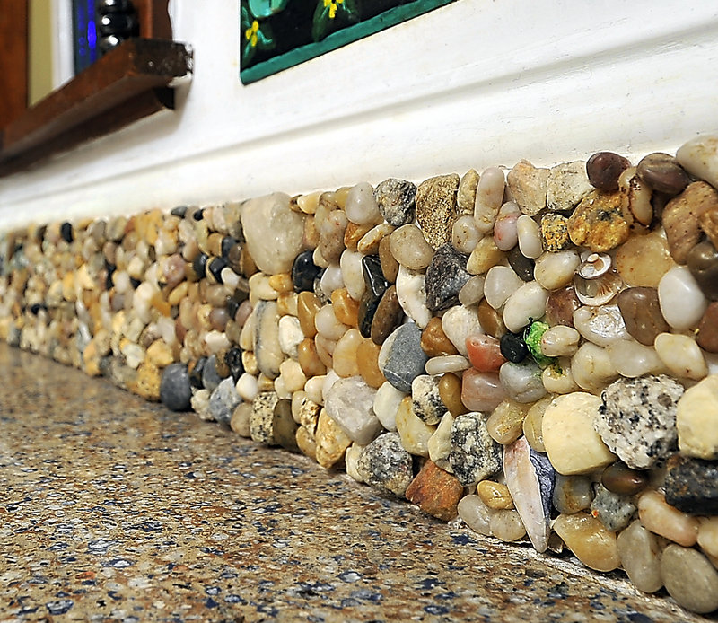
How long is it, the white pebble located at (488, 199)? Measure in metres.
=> Approx. 0.022 metres
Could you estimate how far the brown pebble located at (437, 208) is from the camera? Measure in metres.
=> Approx. 0.433 metres
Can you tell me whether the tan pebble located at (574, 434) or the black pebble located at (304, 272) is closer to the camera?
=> The tan pebble
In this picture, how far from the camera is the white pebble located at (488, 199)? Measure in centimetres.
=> Approx. 41.1 centimetres
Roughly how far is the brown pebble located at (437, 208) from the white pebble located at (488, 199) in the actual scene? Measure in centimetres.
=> Approx. 2.7 centimetres
